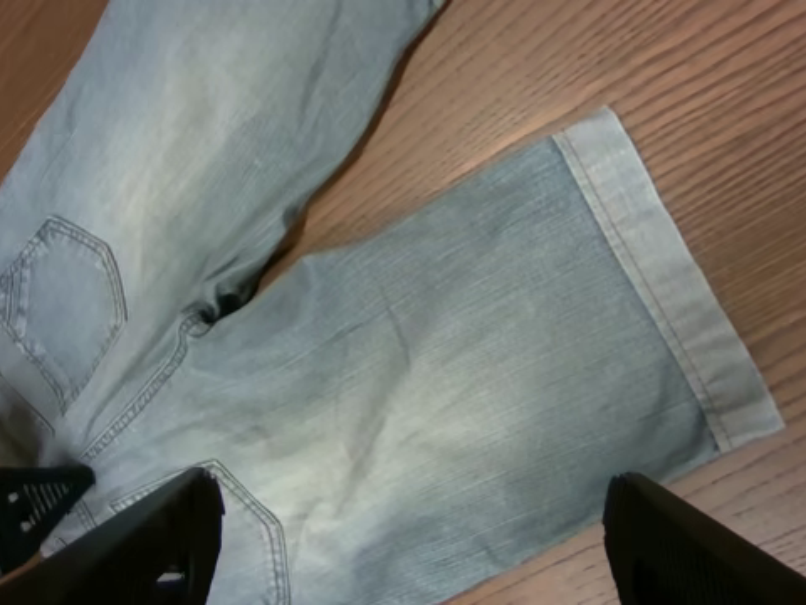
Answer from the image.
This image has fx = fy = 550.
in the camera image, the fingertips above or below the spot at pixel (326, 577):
above
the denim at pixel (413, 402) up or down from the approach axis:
down
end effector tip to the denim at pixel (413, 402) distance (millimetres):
260
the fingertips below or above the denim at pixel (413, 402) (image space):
below
